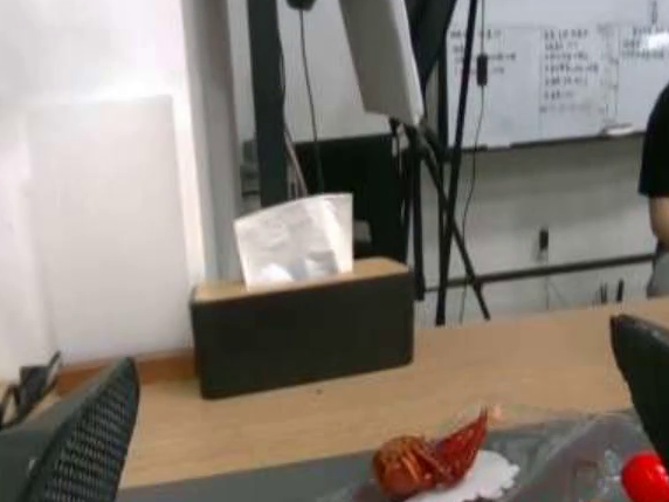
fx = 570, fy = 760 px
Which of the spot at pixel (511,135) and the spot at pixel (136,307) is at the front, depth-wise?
The spot at pixel (136,307).
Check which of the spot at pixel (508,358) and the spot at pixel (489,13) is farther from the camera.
The spot at pixel (489,13).
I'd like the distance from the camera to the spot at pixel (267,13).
0.75 meters.
